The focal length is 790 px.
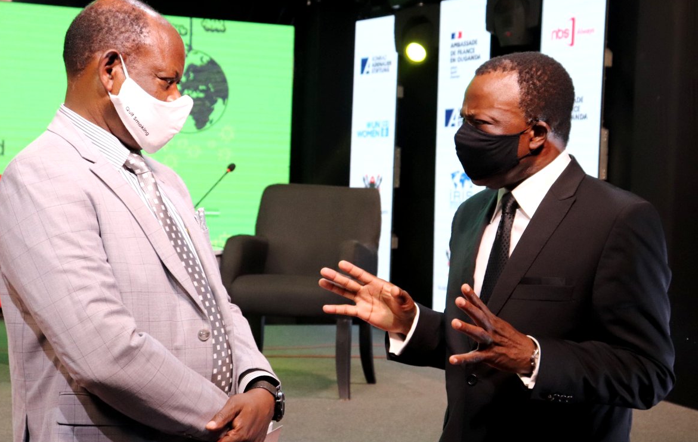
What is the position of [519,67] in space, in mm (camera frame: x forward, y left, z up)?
(1642, -353, 318)

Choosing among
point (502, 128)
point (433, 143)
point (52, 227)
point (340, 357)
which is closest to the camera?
point (52, 227)

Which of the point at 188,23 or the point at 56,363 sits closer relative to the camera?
the point at 56,363

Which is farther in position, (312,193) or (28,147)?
(312,193)

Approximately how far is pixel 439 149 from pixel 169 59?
17.0 feet

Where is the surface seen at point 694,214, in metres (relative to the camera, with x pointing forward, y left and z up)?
(4.31, -1.87, 0.04)

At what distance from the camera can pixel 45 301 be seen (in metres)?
1.24

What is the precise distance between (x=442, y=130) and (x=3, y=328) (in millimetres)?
3900

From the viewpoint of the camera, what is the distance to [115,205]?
53.5 inches

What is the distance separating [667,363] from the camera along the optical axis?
1.45m

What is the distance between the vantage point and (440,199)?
651cm

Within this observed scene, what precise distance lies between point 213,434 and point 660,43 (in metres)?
3.97

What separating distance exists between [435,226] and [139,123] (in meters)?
5.24

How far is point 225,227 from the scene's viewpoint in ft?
24.4

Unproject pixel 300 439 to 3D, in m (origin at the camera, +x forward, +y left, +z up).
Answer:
(3.46, 0.21, -0.96)

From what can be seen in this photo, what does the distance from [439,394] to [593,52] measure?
236 cm

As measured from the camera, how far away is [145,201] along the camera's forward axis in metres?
1.46

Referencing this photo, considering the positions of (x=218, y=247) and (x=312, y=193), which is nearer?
(x=312, y=193)

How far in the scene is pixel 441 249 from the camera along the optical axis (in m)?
6.53

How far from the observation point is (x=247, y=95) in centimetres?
749

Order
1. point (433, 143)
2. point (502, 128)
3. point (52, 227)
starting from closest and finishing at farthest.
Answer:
point (52, 227), point (502, 128), point (433, 143)

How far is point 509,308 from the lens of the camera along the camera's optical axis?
1.52 metres

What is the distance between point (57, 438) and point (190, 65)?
6332mm
